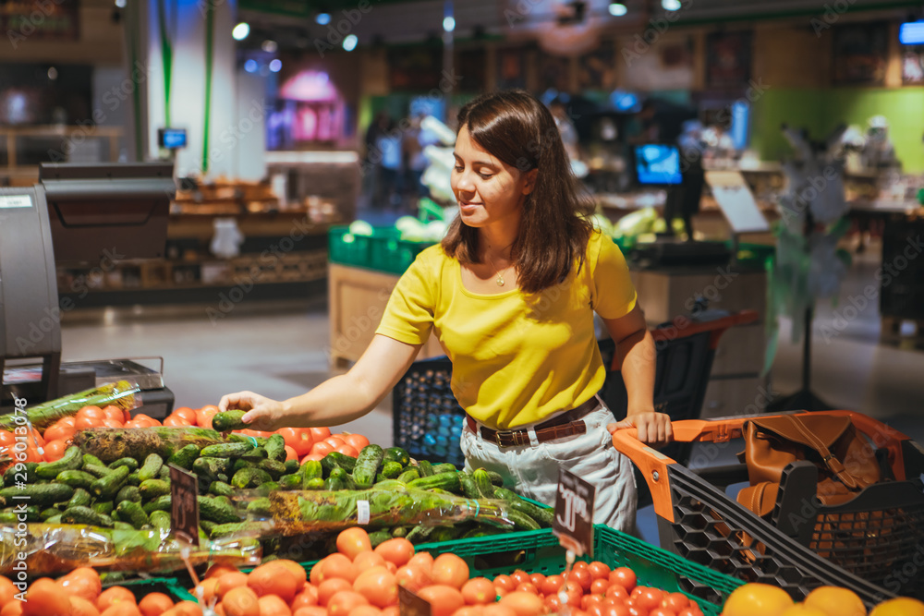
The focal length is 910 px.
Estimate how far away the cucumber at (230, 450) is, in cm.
179.2
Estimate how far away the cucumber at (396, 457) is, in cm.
196.4
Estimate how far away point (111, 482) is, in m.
1.655
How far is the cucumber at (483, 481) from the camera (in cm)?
179.8
